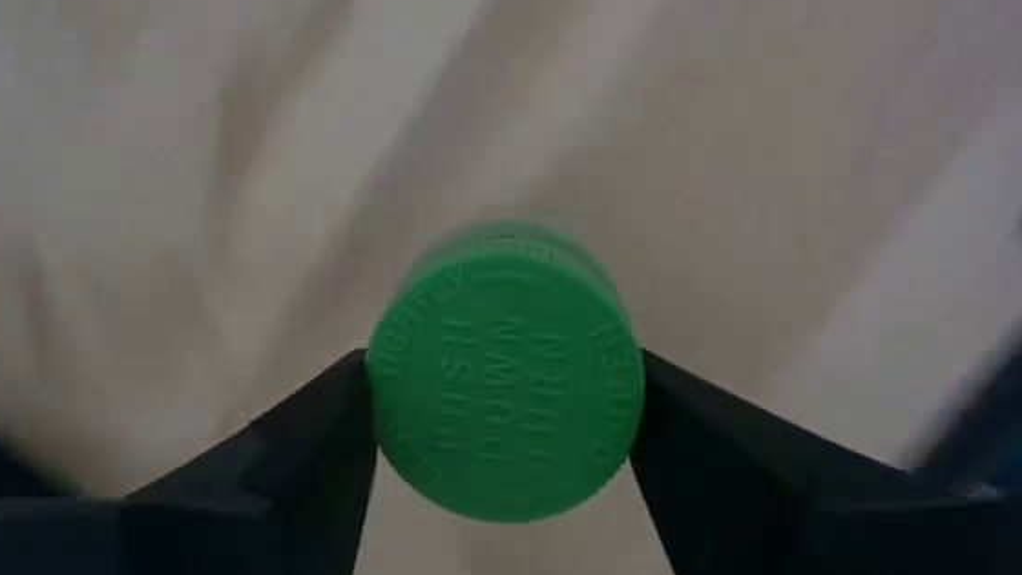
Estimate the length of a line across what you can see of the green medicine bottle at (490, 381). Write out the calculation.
Real size ≈ 4.3 cm
Opposite edges: (376, 434), (628, 319)
Size in the image = √((628 − 376)² + (434 − 319)²) = 277 px
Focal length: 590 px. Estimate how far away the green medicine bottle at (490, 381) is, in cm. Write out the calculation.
Depth = focal length × real size ÷ size in the image = 590 × 4.3 ÷ 277 = 9.2 cm
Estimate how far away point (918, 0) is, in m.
0.165
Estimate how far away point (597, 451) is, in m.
0.091
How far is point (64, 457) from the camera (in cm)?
21.1
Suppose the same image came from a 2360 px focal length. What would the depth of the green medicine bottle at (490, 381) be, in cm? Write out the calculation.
Depth = focal length × real size ÷ size in the image = 2360 × 4.3 ÷ 277 = 36.6 cm
